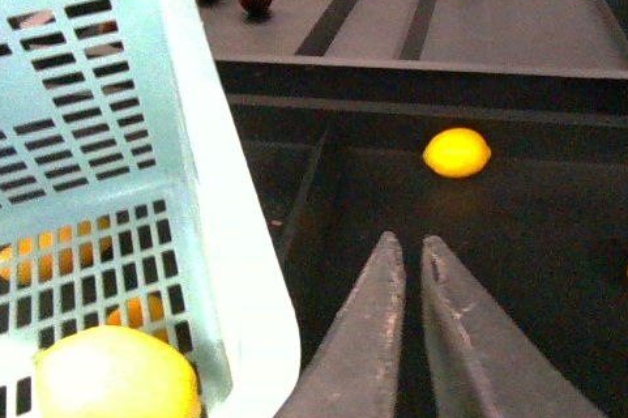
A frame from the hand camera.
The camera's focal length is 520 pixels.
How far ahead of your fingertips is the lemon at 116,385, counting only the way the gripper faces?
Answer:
approximately 89 mm
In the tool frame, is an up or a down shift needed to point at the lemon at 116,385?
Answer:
down
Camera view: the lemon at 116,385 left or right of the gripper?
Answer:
left
